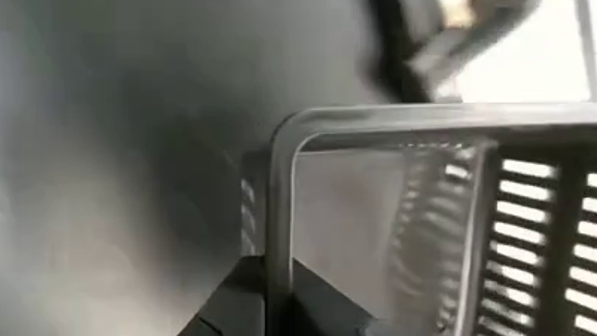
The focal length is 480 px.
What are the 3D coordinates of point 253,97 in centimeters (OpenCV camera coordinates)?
(-2.0, -3.0, 20.8)

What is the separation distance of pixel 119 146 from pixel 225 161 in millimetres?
45

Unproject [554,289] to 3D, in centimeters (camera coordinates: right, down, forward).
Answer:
(7.7, 3.7, 15.7)

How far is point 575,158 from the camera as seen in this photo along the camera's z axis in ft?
0.495

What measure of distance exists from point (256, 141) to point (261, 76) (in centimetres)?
2.8

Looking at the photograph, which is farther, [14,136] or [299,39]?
[299,39]

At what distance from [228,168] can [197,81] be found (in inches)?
1.53

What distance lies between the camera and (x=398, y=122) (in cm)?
9.6

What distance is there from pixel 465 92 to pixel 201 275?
0.485ft

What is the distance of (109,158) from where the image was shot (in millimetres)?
187

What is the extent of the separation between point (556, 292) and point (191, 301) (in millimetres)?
138

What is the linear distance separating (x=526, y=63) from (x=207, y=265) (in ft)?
0.609

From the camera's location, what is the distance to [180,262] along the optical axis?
20.6cm

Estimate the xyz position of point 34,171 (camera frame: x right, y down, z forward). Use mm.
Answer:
(-101, 1, 175)

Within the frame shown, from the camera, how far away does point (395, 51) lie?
23.1 cm

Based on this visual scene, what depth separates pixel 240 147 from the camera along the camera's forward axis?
20.9 cm

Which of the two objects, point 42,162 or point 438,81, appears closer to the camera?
point 42,162

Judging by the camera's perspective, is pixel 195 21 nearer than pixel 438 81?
Yes

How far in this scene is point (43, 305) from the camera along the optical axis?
0.184 meters

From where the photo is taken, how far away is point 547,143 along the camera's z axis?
158 millimetres

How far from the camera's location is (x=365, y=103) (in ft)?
0.757
